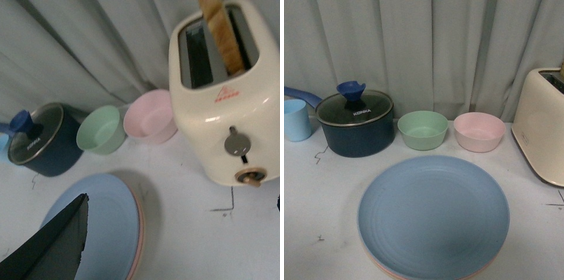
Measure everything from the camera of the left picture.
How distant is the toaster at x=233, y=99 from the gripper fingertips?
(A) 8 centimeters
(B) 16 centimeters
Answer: B
